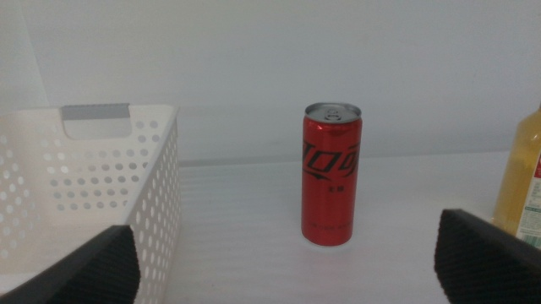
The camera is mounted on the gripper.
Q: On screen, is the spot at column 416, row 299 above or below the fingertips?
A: Below
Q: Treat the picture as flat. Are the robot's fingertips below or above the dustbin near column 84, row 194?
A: Below
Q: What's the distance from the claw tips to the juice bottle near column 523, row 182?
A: 13.5 inches
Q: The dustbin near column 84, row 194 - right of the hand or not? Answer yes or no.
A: No
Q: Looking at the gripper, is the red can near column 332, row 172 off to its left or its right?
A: Right
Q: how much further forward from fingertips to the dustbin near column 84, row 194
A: 11.1 inches
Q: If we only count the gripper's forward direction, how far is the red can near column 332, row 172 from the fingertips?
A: 8.7 inches
